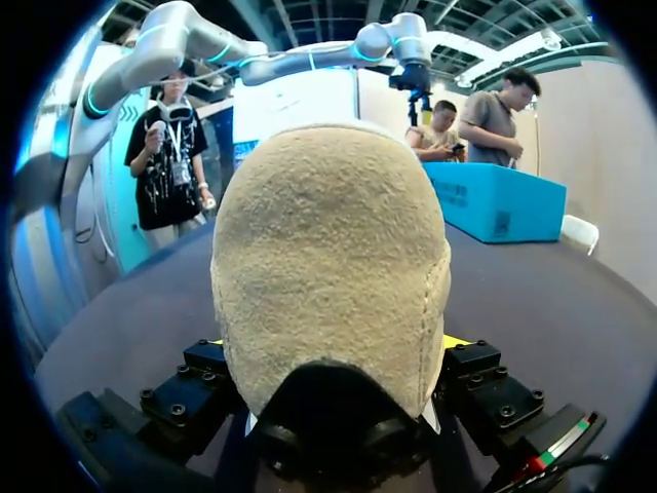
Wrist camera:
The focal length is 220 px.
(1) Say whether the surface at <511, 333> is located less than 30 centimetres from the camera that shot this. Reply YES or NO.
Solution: YES
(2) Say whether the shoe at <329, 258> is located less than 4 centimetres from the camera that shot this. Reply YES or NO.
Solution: NO
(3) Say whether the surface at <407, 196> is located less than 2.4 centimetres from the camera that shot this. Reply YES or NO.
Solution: NO
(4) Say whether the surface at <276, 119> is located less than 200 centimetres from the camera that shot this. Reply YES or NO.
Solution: YES
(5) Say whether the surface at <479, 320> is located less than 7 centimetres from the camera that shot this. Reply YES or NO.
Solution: NO
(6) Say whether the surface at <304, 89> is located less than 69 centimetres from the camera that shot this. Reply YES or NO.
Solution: NO
